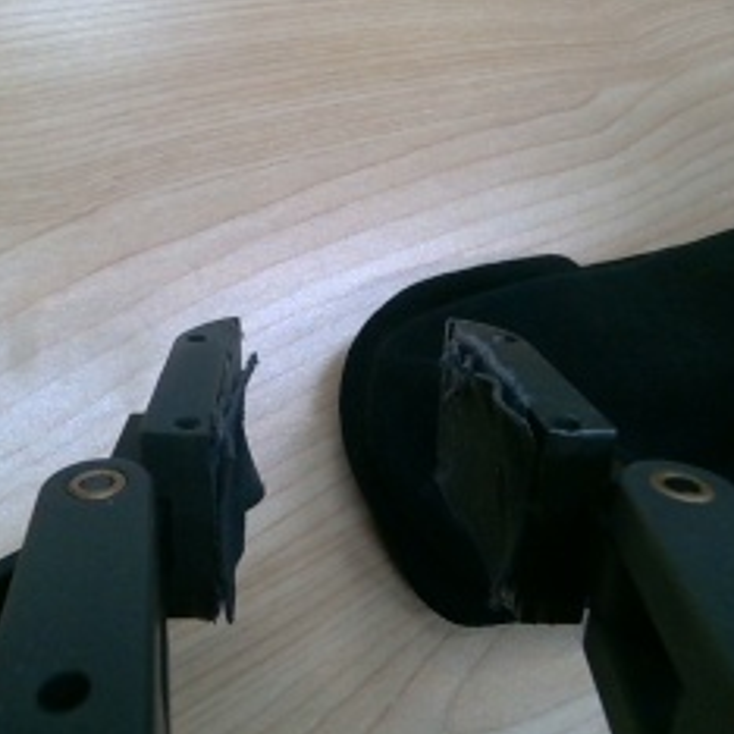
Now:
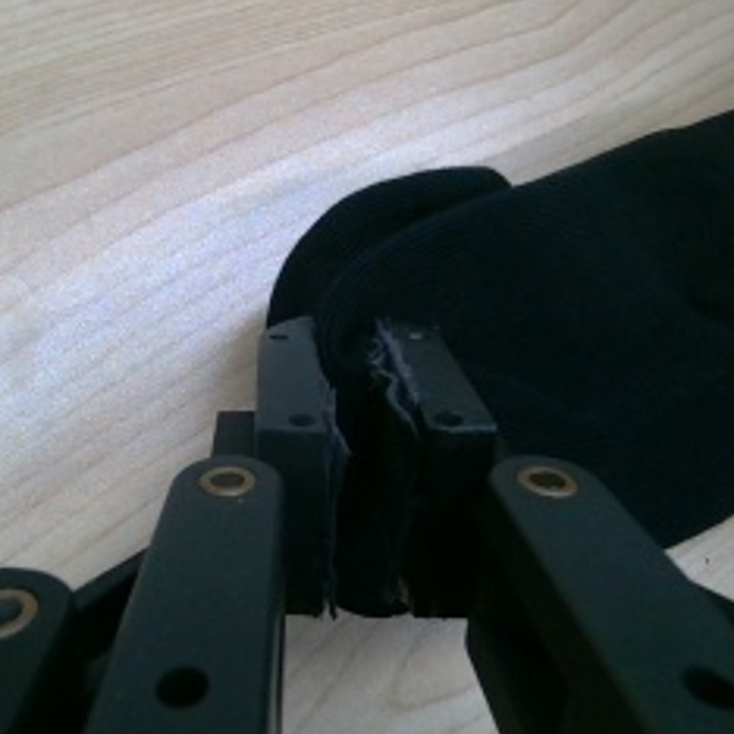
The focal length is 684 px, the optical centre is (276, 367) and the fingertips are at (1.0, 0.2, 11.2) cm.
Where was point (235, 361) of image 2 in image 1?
[317, 400]
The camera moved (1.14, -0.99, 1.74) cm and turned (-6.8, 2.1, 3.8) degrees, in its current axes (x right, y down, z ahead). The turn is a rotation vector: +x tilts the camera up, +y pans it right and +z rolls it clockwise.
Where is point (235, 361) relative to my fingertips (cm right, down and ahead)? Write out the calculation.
In image 1: (317, 400)
Lens distortion: small
With the camera's turn undone = (317, 400) rotated by (6.8, -2.1, -3.8) degrees = (291, 317)
Shift in x = 291 - 235 = 56 px
Pixels from centre = 291 - 276 = 15 px
Depth = (focal length · move right - pixels from centre · move ahead) / shift = (684 · 1.14 - 15 · 1.74) / 56 = (779.76 - 26.1) / 56 = 753.66 / 56 = 13.5 cm
Right of the camera = (x - centre x) · depth / focal length = (235 - 276) · 13.5 / 684 = -0.8 cm
Down from the camera = (y - centre y) · depth / focal length = (361 - 367) · 13.5 / 684 = -0.1 cm
From the fingertips = (right, down, depth) - fingertips = (-0.8, -0.1, 13.5) - (1.0, 0.2, 11.2) = (-1.8, -0.3, 2.3) cm
Between the fingers? no
